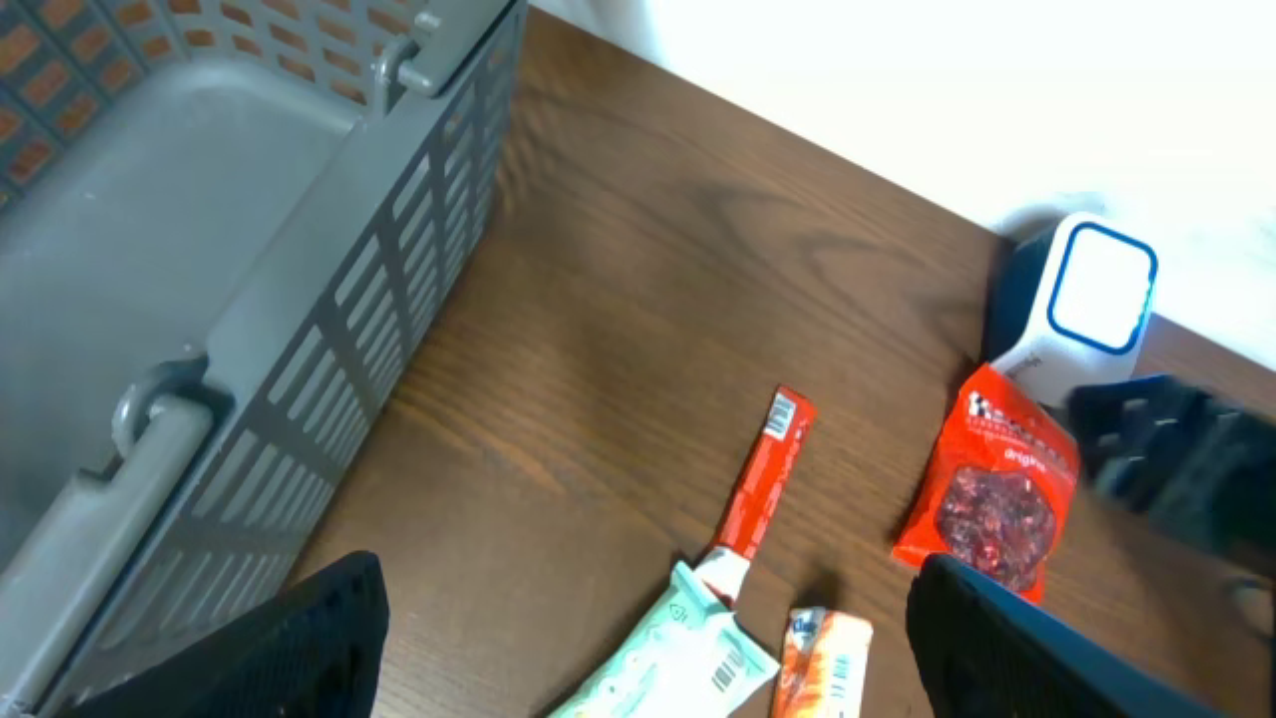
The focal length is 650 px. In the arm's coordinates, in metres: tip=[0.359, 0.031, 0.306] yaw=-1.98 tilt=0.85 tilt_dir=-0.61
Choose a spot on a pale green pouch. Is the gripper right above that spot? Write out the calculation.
Pale green pouch: at (688, 667)
Where the gripper would land: (516, 603)
Offset right in the picture ≈ 0.098 m
Offset up in the picture ≈ -0.033 m
Picture right, in the arm's axes = (cos(yaw), sin(yaw)) = (cos(-1.98), sin(-1.98)) = (-0.398, -0.917)
Picture up, in the arm's axes = (-sin(yaw), cos(yaw)) = (0.917, -0.398)
Move = offset right * picture right + offset up * picture up = 0.098 * (-0.398, -0.917) + (-0.033) * (0.917, -0.398) = (-0.069, -0.077) m
Goal = tip + move = (0.359, 0.031) + (-0.069, -0.077) = (0.290, -0.046) m
Length of the move = sqrt((-0.069)^2 + (-0.077)^2) = 0.103 m
Lined up (within 0.02 m)? 0.103 >= 0.02, so no
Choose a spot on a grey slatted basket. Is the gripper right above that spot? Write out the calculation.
Grey slatted basket: at (246, 216)
Where the gripper would land: (516, 603)
Offset right in the picture ≈ -0.190 m
Offset up in the picture ≈ 0.226 m
Picture right, in the arm's axes = (cos(yaw), sin(yaw)) = (cos(-1.98), sin(-1.98)) = (-0.398, -0.917)
Picture up, in the arm's axes = (-sin(yaw), cos(yaw)) = (0.917, -0.398)
Move = offset right * picture right + offset up * picture up = -0.190 * (-0.398, -0.917) + 0.226 * (0.917, -0.398) = (0.283, 0.084) m
Goal = tip + move = (0.359, 0.031) + (0.283, 0.084) = (0.642, 0.115) m
Length of the move = sqrt(0.283^2 + 0.084^2) = 0.295 m
Lined up (within 0.02 m)? 0.295 >= 0.02, so no
